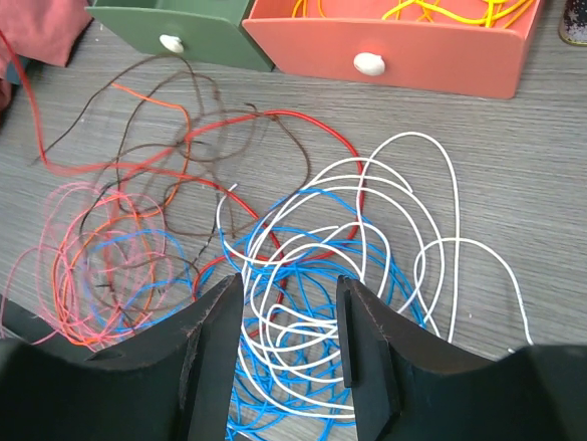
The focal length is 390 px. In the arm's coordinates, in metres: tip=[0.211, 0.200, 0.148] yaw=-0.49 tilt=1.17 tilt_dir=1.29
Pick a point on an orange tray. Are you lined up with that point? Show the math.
Orange tray: at (447, 55)
Going straight down, the gripper lands at: (379, 311)
Gap right in the image ≈ 0.061 m
Gap up in the image ≈ 0.146 m
Image right, in the arm's axes = (cos(yaw), sin(yaw)) = (cos(-0.49), sin(-0.49)) = (0.882, -0.471)
Image up, in the arm's axes = (-sin(yaw), cos(yaw)) = (0.471, 0.882)
Move = gap right × image right + gap up × image up = 0.061 × (0.882, -0.471) + 0.146 × (0.471, 0.882) = (0.123, 0.100) m
Target = tip + move = (0.211, 0.200) + (0.123, 0.100) = (0.334, 0.300) m
Length of the move = √(0.123² + 0.100²) = 0.159 m
Lined up (within 0.02 m)? 0.159 ≥ 0.02, so no
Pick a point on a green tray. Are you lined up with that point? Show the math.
Green tray: at (208, 27)
Going straight down, the gripper lands at: (379, 311)
Gap right in the image ≈ -0.108 m
Gap up in the image ≈ 0.217 m
Image right, in the arm's axes = (cos(yaw), sin(yaw)) = (cos(-0.49), sin(-0.49)) = (0.882, -0.471)
Image up, in the arm's axes = (-sin(yaw), cos(yaw)) = (0.471, 0.882)
Move = gap right × image right + gap up × image up = -0.108 × (0.882, -0.471) + 0.217 × (0.471, 0.882) = (0.007, 0.242) m
Target = tip + move = (0.211, 0.200) + (0.007, 0.242) = (0.218, 0.442) m
Length of the move = √(0.007² + 0.242²) = 0.242 m
Lined up (within 0.02 m)? 0.242 ≥ 0.02, so no
